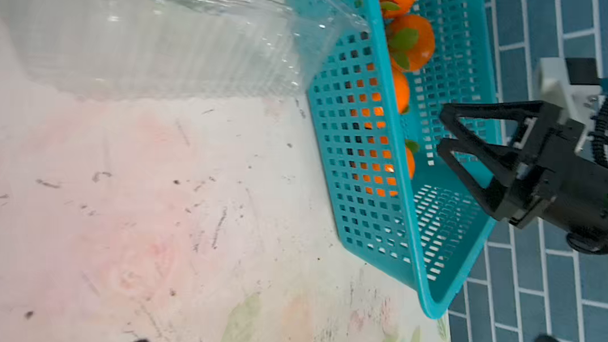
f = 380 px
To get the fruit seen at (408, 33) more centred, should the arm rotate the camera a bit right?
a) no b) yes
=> b
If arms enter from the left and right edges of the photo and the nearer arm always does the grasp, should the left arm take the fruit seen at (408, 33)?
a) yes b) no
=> b
